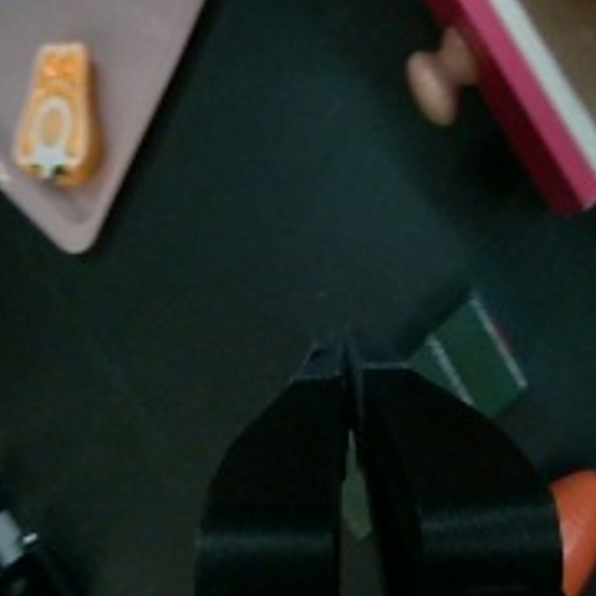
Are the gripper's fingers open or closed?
Closed, or nearly so
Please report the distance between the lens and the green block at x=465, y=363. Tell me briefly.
Around 21.6 cm.
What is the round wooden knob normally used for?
It is gripped to pull something, such as a drawer, open or shut.
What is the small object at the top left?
A small orange object with white markings
